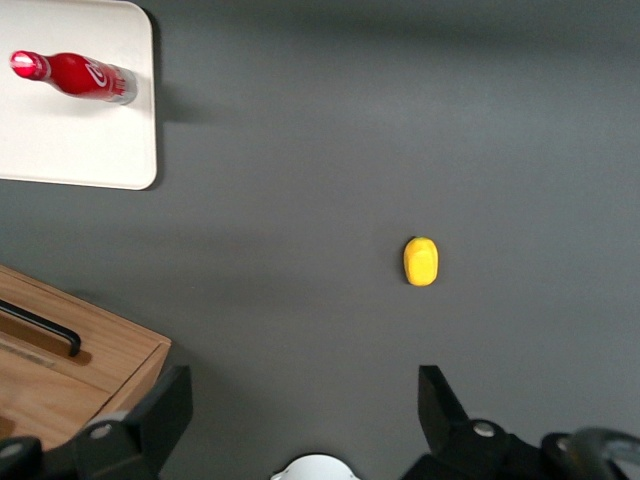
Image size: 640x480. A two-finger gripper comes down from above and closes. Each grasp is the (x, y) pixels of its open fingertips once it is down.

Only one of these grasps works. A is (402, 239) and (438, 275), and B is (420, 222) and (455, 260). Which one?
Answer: A

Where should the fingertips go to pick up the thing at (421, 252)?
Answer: [[396, 260], [440, 256]]

